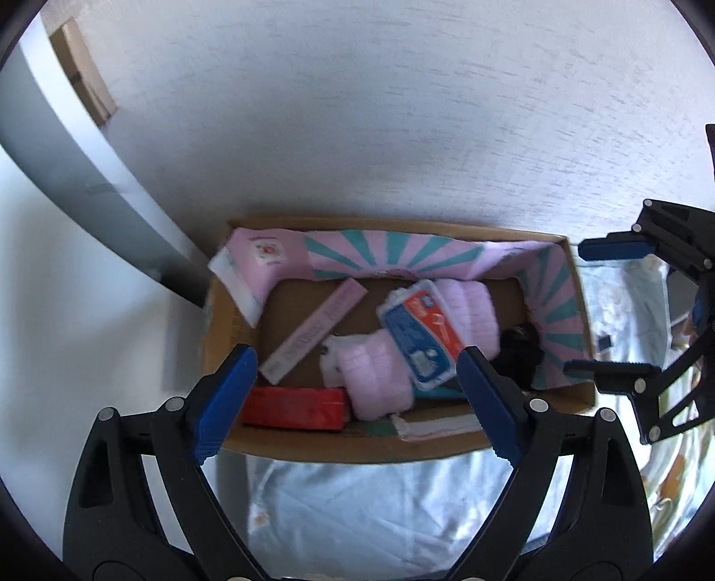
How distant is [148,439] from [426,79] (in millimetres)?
217

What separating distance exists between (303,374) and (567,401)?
280 mm

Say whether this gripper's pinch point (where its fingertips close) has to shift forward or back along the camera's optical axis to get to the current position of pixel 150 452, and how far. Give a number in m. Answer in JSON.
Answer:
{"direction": "back", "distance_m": 0.078}

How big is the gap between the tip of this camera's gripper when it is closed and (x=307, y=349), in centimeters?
15.9

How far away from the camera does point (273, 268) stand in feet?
0.918

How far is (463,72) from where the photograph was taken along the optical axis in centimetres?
12.2

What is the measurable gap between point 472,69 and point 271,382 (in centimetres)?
31.9

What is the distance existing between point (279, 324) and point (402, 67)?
266 millimetres

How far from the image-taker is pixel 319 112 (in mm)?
156

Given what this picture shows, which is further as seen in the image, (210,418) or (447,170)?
(447,170)

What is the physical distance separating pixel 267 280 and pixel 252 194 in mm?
97

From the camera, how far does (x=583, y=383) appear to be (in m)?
0.190

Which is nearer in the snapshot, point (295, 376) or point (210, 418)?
point (210, 418)

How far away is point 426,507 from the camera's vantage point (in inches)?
8.86

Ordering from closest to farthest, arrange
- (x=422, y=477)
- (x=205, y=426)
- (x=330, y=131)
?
(x=205, y=426)
(x=330, y=131)
(x=422, y=477)

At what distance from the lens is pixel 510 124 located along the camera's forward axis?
0.155 m

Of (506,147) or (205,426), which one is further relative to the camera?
(506,147)

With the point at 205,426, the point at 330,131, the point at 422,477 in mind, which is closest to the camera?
the point at 205,426

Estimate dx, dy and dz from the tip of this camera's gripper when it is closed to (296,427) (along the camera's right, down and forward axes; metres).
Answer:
(-0.052, 0.085, 0.078)

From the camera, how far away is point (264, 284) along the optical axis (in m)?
0.281

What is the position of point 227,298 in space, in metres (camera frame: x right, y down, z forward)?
(-0.114, 0.010, 0.223)

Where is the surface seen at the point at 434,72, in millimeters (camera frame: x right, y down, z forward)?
(47, -132, 126)

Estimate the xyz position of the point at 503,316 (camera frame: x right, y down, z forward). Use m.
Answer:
(0.170, 0.034, 0.287)

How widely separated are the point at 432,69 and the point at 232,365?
18.8 cm

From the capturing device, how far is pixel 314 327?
28.5cm

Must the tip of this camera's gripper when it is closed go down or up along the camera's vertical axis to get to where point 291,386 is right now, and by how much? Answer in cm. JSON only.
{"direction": "down", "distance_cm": 6.8}

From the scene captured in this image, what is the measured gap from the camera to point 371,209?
257 mm
